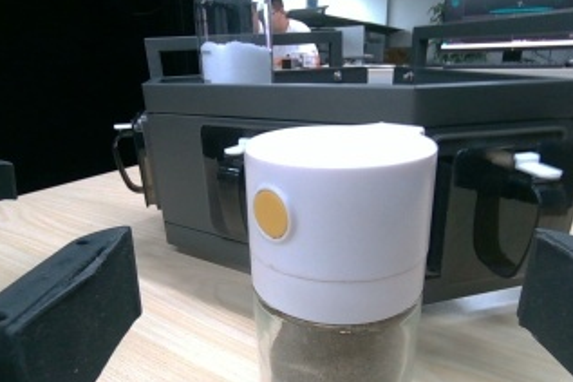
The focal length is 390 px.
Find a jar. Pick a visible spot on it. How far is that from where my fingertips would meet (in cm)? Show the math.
Where the fingertips would meet: at (321, 234), depth ~ 11.2 cm
Jar: at (234, 31), depth ~ 30.1 cm
Ahead = object depth - fingertip depth = 30.1 - 11.2 = 18.9 cm
Right of the fingertips ~ -5.2 cm
Down from the fingertips ~ -14.5 cm
Distance = sqrt(ahead**2 + right**2 + down**2) = sqrt(18.9**2 + (-5.2)**2 + (-14.5)**2) = 24.4 cm
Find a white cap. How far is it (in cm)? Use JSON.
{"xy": [340, 180], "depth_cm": 10.8}
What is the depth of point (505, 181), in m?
0.21
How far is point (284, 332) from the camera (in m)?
0.14
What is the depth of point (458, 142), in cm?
22.0
